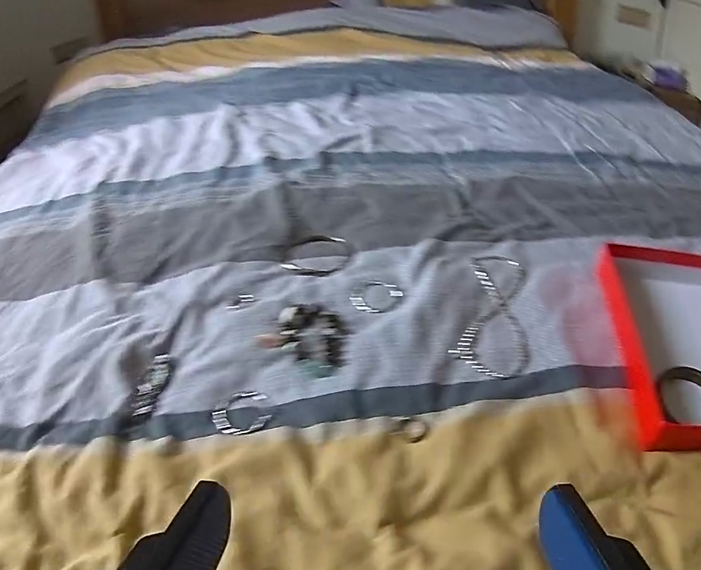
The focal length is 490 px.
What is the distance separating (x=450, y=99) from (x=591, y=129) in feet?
0.932

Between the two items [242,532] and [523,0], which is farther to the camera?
[523,0]

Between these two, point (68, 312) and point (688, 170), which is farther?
point (688, 170)

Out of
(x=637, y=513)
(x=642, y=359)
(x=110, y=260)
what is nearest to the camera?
(x=637, y=513)

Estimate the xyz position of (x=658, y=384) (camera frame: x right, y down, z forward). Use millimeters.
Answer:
(250, 73, 331)

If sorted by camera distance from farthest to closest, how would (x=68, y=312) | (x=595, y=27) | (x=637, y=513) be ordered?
(x=595, y=27), (x=68, y=312), (x=637, y=513)

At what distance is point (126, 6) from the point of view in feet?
5.028

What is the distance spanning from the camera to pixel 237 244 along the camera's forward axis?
517mm

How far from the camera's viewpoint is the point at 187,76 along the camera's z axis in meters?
1.226

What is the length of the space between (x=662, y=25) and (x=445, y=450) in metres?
2.325

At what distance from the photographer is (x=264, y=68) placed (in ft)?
3.969

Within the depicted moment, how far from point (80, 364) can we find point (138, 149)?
551mm

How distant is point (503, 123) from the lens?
806 millimetres

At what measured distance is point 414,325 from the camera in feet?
1.307

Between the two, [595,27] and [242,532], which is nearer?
[242,532]

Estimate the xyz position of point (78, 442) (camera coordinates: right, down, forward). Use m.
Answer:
(-0.213, 0.113, 0.318)

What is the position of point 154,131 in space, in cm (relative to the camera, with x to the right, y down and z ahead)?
(-39.3, -31.9, 89.0)

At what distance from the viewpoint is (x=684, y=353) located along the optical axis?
0.357 m

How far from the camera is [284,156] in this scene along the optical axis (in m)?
0.699

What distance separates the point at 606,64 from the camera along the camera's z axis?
5.777 feet

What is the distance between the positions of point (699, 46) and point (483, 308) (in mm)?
1969

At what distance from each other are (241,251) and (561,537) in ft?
1.490

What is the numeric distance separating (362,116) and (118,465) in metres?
0.721
